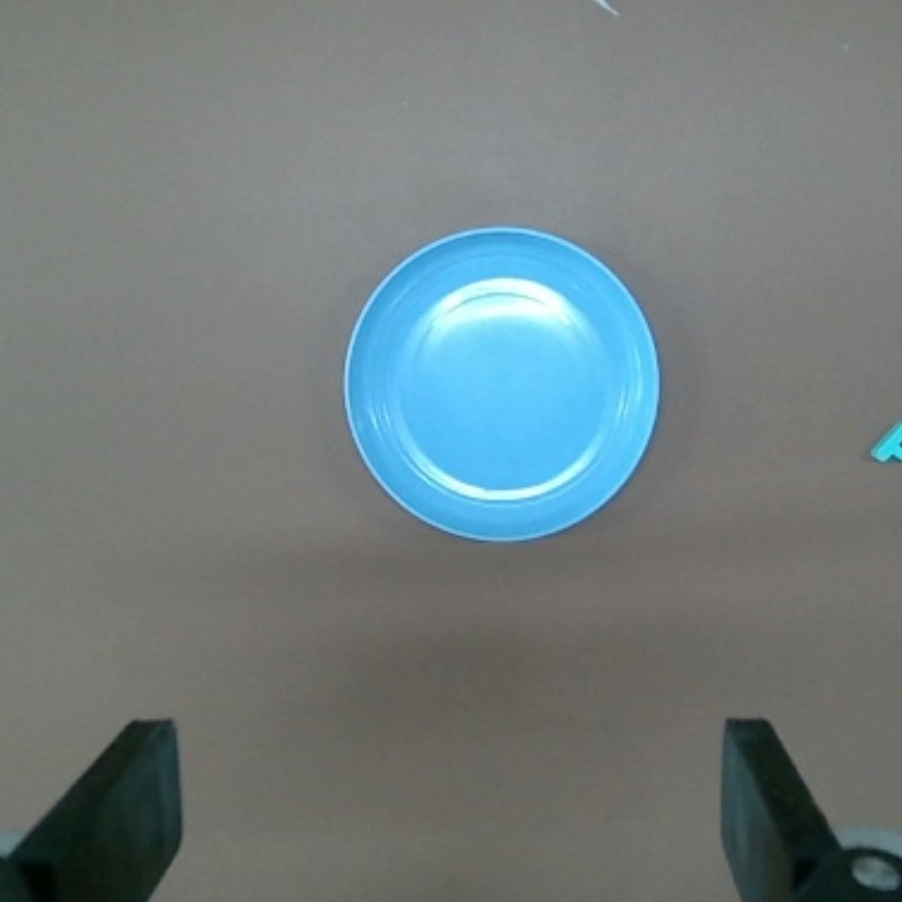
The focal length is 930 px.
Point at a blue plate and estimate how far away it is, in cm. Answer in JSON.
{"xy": [500, 358], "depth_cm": 59.5}
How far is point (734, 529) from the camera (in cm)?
61.0
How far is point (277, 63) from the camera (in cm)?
58.9
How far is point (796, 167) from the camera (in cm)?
59.6
